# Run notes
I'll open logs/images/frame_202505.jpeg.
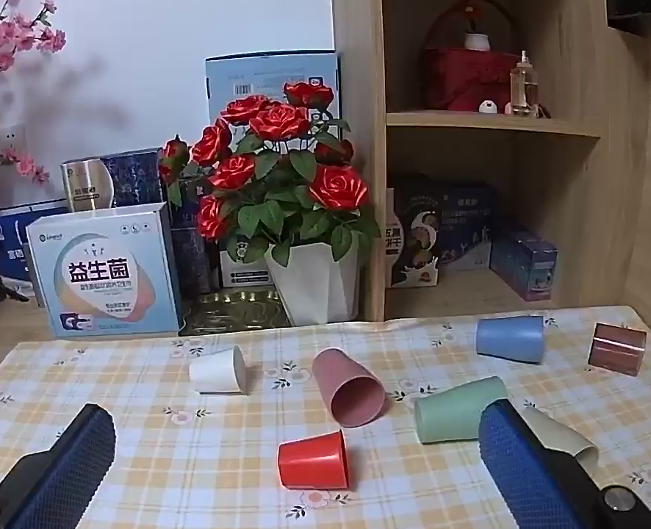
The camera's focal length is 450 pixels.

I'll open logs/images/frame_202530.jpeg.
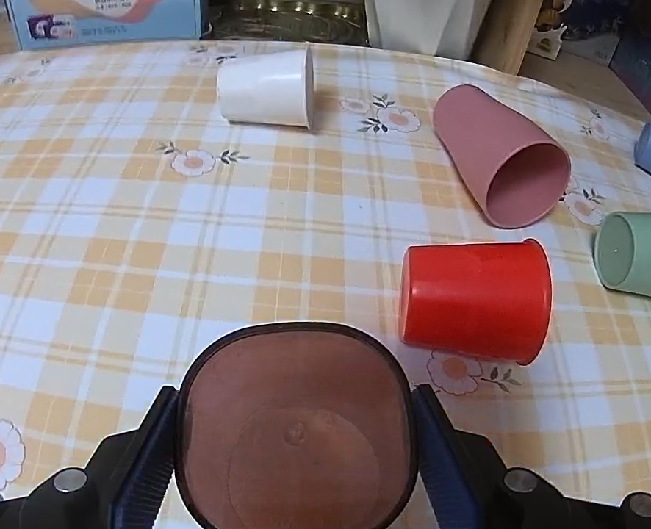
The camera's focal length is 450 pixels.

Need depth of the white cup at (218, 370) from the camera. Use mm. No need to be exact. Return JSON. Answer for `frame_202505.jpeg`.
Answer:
{"estimate_mm": 570}
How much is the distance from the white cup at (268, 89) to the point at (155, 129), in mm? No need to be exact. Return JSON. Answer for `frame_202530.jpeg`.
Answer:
{"estimate_mm": 97}
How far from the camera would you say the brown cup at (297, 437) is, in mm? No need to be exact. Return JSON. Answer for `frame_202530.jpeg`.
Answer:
{"estimate_mm": 98}
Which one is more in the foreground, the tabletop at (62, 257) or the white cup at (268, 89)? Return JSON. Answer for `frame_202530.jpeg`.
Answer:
{"estimate": "tabletop"}
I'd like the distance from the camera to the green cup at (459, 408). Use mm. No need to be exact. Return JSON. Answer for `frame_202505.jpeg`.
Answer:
{"estimate_mm": 478}
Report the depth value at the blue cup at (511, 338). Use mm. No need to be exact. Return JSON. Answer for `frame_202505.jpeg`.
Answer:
{"estimate_mm": 632}
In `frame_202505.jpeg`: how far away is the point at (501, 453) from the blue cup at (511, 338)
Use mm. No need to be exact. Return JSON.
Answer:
{"estimate_mm": 585}
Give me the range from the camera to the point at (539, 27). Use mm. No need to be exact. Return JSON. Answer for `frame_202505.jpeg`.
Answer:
{"estimate_mm": 786}
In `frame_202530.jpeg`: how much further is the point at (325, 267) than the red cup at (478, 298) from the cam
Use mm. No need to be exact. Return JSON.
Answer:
{"estimate_mm": 63}
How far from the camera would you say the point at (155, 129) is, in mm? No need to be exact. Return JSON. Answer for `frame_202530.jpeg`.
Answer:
{"estimate_mm": 325}
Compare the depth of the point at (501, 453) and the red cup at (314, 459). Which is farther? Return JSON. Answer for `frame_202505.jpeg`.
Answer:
{"estimate": "red cup at (314, 459)"}
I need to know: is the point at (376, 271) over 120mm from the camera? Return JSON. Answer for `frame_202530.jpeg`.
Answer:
{"estimate": true}
